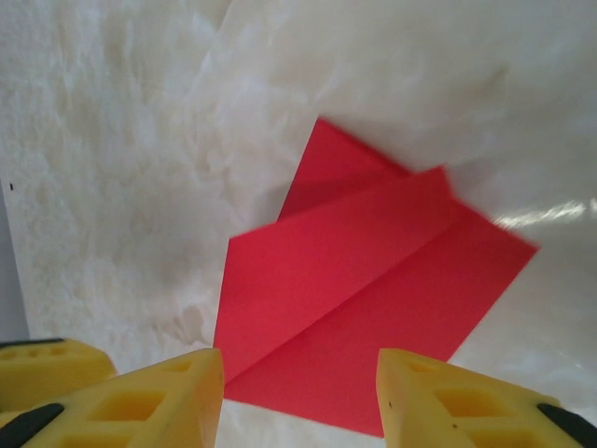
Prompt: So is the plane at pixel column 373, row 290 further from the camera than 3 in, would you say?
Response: yes

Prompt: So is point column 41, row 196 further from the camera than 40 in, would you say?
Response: no

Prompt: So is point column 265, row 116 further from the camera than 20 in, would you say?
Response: no

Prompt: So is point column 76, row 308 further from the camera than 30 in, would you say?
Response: no

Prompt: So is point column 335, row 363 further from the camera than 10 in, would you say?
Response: no

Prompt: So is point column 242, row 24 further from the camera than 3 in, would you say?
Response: yes

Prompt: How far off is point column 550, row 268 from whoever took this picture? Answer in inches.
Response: 4.2

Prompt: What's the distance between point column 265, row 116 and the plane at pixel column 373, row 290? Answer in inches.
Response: 3.8

